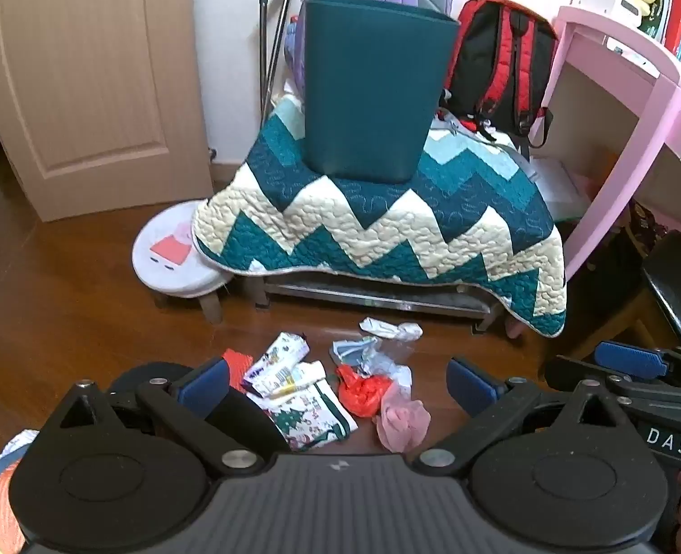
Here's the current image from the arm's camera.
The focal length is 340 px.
Question: How far does the camera sit from point <147, 211> in millimeters?
Answer: approximately 1001 millimetres

Question: How far does the camera sit from point <578, 71> in millimeters?
Answer: approximately 644 millimetres

Question: How far does the camera sit from point <375, 20> in millimeters?
Answer: approximately 325 millimetres

Question: How far does the camera sit from point <387, 393> in millimeters?
Answer: approximately 654 millimetres

Question: How far does the camera sit from point <347, 337> in millimeters?
Answer: approximately 805 millimetres

